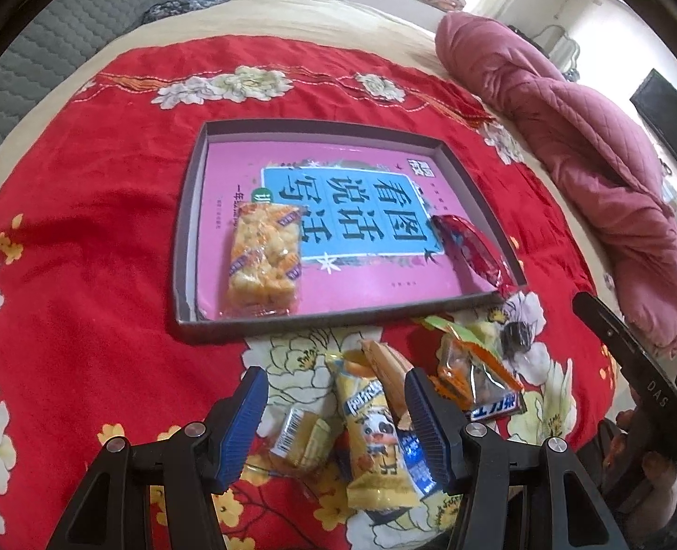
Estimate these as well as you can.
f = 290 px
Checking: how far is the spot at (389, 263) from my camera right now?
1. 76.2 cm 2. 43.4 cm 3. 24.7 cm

3.

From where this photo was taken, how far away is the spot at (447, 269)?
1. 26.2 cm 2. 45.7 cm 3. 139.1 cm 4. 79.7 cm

1.

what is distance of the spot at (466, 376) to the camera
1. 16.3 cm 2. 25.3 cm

1.

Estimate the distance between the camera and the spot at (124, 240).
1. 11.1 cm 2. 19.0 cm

2.

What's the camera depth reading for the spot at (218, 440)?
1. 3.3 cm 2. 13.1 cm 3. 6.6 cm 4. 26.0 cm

3.

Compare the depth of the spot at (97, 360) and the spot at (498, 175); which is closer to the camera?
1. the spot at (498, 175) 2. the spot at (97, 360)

2.

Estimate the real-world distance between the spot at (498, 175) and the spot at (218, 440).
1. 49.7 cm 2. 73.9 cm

1.

